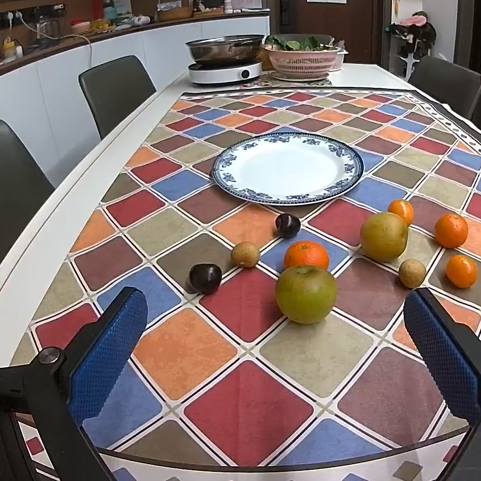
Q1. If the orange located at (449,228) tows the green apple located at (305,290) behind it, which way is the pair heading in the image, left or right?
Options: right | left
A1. right

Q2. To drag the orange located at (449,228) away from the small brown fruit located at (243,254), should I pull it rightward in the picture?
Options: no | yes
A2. yes

